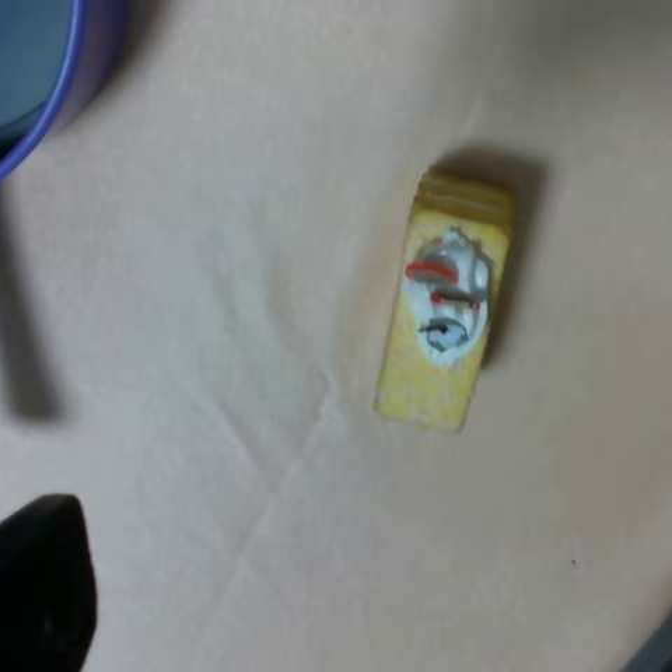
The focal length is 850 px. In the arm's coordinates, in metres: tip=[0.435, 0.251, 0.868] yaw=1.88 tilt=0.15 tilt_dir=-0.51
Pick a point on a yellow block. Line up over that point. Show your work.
Yellow block: at (422, 392)
Spot straight below the gripper: (452, 275)
Error right in the image: about -0.008 m
Error up in the image: about -0.037 m
Image right, in the arm's axes = (cos(yaw), sin(yaw)) = (cos(1.88), sin(1.88)) = (-0.304, 0.953)
Image up, in the arm's axes = (-sin(yaw), cos(yaw)) = (-0.953, -0.304)
Move = error right * image right + error up * image up = -0.008 * (-0.304, 0.953) + (-0.037) * (-0.953, -0.304) = (0.038, 0.004) m
New position = tip + move = (0.435, 0.251) + (0.038, 0.004) = (0.473, 0.255) m
Length of the move = sqrt(0.038^2 + 0.004^2) = 0.038 m
Lined up before the move (within 0.02 m)? 0.038 >= 0.02, so no
